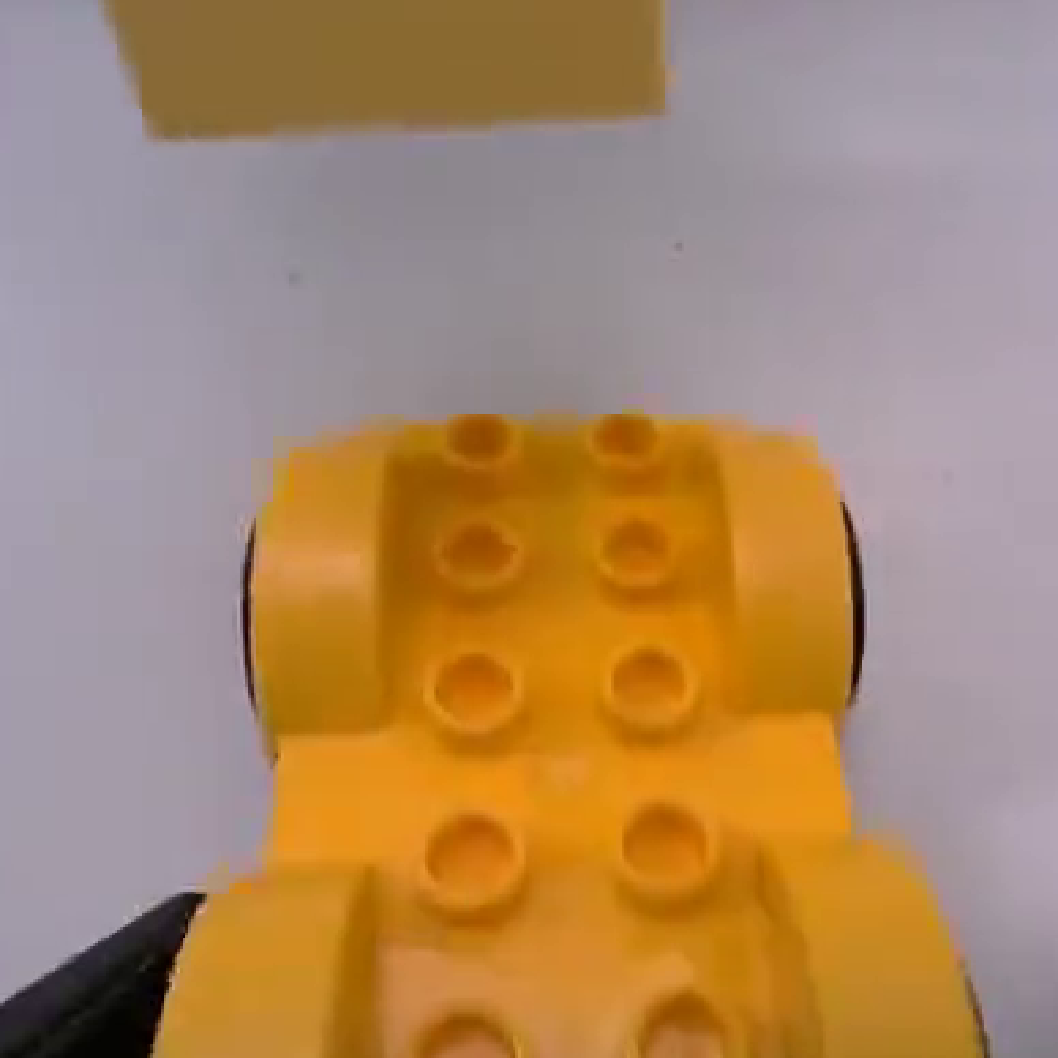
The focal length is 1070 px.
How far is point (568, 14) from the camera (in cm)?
6.1
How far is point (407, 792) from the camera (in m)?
0.095
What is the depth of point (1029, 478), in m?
0.159
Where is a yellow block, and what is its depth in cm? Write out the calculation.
Position in the image: (274, 12)
Endpoints: (110, 13), (661, 13)
Size in the image = 661 − 110 = 551 px
Actual size ≈ 3.1 cm
Depth = focal length × actual size ÷ size in the image = 1070 × 3.1 ÷ 551 = 6.0 cm
